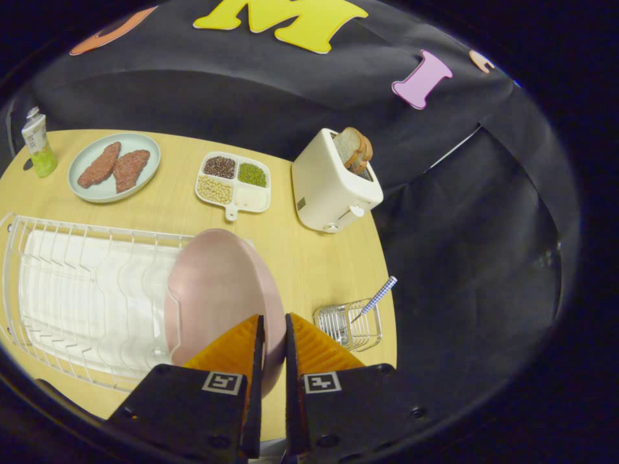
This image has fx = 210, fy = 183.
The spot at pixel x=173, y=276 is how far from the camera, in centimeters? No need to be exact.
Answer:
23 cm
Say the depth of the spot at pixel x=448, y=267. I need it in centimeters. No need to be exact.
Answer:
68 cm
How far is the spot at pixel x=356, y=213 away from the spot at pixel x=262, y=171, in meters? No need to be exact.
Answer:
0.26 m
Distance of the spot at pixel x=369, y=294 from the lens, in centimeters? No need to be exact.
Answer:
51 cm
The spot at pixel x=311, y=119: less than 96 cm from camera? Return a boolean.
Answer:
true
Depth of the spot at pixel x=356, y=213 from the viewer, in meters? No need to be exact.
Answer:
0.41 m
